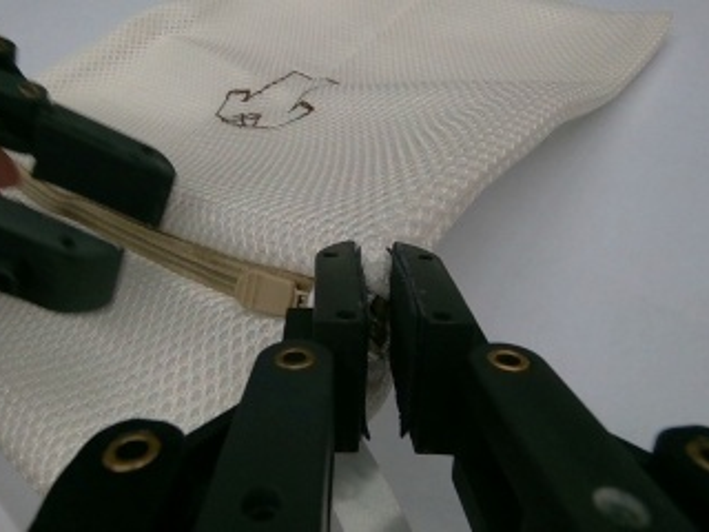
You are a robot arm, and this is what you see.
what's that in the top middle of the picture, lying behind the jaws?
it's a white mesh bag, like the kind used for laundry.
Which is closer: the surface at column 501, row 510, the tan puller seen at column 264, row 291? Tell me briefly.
Closer: the surface at column 501, row 510
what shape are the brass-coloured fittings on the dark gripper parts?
they're round, like little rings.
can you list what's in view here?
there's a white mesh bag with a tan zip and a brown outline logo, dark gripper jaws with brass-coloured rings, and a pale surface underneath.
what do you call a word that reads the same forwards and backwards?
it's called a palindrome, like 'level'.
